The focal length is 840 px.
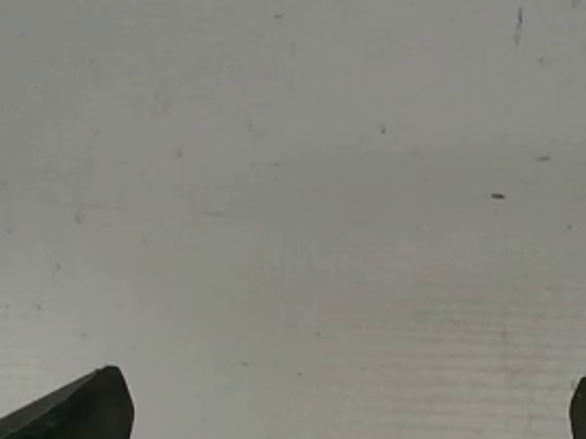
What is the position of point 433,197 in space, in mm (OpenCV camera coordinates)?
(52, -8, 307)

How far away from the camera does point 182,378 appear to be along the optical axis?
1.023ft

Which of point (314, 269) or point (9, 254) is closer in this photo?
point (314, 269)

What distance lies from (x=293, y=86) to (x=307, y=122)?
0.017m

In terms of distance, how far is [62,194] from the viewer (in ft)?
1.154

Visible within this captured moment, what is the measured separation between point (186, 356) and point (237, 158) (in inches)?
3.14

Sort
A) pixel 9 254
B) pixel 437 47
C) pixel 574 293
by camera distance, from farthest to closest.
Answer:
pixel 9 254, pixel 437 47, pixel 574 293

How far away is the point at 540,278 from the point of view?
28.6 cm

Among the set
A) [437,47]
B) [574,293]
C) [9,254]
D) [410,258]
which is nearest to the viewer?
[574,293]

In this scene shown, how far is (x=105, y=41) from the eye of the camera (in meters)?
0.370

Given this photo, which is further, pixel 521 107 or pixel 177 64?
pixel 177 64

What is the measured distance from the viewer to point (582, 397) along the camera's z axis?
14.2 centimetres

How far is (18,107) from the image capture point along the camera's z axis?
1.221 ft

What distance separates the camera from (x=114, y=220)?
34.1 cm

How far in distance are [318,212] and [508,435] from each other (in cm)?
10.8

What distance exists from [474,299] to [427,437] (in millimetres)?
51

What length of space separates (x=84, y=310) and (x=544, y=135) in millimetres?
187

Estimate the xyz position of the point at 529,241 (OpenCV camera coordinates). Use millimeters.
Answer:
(84, 8, 291)

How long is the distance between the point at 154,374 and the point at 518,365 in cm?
13.5

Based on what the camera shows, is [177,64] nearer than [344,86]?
No

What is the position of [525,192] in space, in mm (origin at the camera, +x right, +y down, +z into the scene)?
(84, -10, 297)

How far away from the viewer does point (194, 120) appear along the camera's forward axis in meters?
0.346

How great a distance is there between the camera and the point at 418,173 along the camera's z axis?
312mm
